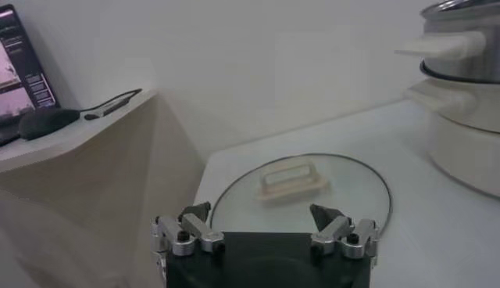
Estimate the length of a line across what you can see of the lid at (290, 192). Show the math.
Physical size ≈ 28.2 cm
Opposite edges: (223, 192), (390, 192)
Apparent size = 390 - 223 = 167 px
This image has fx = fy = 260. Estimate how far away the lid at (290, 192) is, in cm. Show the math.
Distance = focal length × physical size / apparent size = 260 × 28.2 / 167 = 43.9 cm
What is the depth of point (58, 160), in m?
0.70
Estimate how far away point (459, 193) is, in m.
0.33
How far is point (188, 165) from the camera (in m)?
0.71
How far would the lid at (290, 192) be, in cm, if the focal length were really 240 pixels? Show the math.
Distance = focal length × physical size / apparent size = 240 × 28.2 / 167 = 40.5 cm
